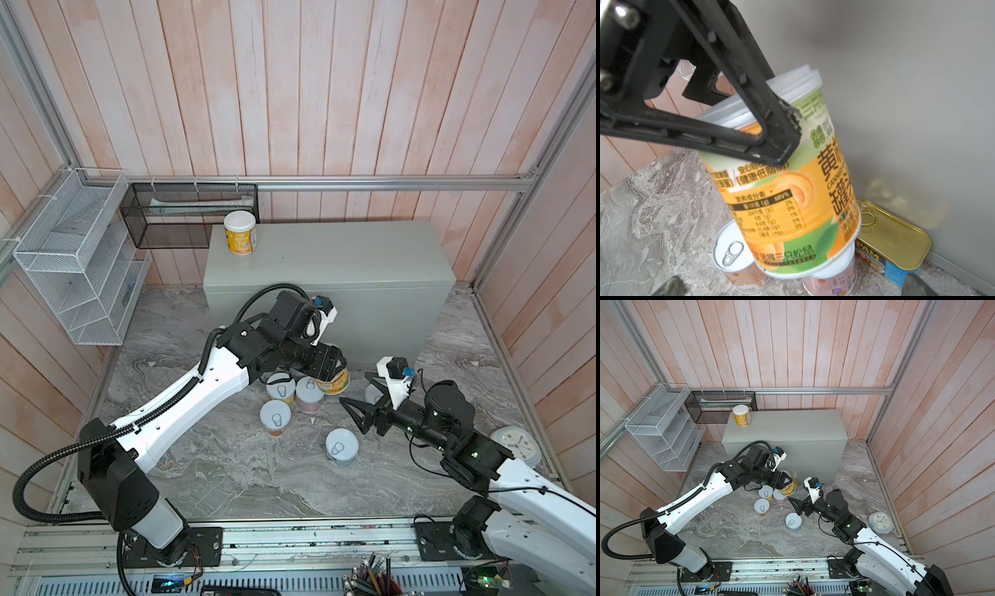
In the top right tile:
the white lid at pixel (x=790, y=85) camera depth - 0.101 m
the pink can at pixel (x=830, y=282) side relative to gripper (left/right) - right
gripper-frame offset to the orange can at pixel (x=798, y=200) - right by 0.005 m, up by 0.026 m, forward by 0.020 m
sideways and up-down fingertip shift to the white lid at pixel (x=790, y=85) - right by 0.001 m, up by 0.068 m
